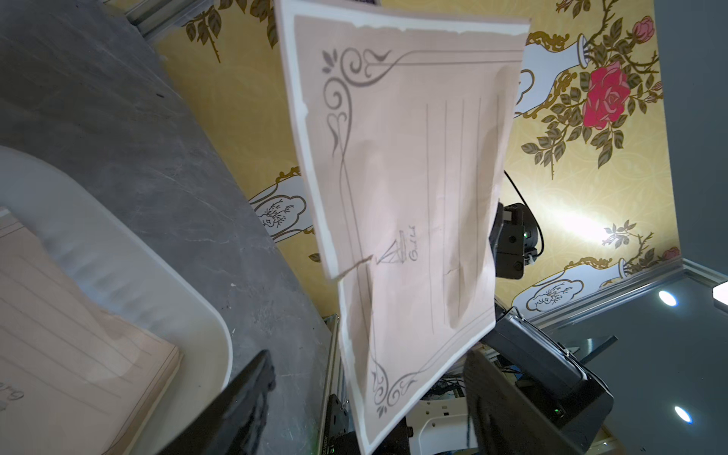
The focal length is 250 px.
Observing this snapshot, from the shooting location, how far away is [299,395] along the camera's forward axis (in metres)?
0.435

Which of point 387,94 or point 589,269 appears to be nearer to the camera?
point 387,94

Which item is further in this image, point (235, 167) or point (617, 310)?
point (617, 310)

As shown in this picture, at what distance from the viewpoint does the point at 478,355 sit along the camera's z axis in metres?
0.087

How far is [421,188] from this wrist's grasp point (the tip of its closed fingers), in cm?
7.3

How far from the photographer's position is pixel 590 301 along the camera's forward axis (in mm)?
724

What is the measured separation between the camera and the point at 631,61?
553 mm

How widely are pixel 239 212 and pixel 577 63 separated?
771mm

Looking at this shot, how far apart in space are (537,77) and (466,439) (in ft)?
2.175

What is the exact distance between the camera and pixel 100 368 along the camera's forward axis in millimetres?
213

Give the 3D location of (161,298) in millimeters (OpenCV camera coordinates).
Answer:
(-201, 72, 249)

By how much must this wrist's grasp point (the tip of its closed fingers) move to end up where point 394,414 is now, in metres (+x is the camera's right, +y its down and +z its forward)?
(0.014, 0.044, 0.036)

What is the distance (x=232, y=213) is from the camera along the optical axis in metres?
0.474

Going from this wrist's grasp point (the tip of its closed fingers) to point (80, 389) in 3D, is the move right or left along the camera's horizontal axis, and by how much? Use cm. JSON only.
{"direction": "left", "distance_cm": 22.1}

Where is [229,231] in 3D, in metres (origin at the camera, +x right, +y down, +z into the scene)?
(-0.239, 0.018, 0.446)

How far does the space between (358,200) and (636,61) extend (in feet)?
2.677

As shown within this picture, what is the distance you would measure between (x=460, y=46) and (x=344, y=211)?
3.02 inches

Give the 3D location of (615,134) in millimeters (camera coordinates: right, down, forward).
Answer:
(590, -191, 599)

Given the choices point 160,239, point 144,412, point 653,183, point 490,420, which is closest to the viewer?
point 490,420

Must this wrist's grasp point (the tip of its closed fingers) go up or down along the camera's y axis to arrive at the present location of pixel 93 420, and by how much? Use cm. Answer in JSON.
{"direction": "down", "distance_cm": 9.4}

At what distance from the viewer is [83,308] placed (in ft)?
0.718

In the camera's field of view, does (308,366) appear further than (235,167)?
No

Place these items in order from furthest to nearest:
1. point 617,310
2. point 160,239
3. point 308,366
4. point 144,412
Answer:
point 617,310 → point 308,366 → point 160,239 → point 144,412

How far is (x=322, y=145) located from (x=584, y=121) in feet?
2.472

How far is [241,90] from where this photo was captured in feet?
1.788

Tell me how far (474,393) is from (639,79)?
0.824 meters

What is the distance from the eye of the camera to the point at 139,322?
253 mm
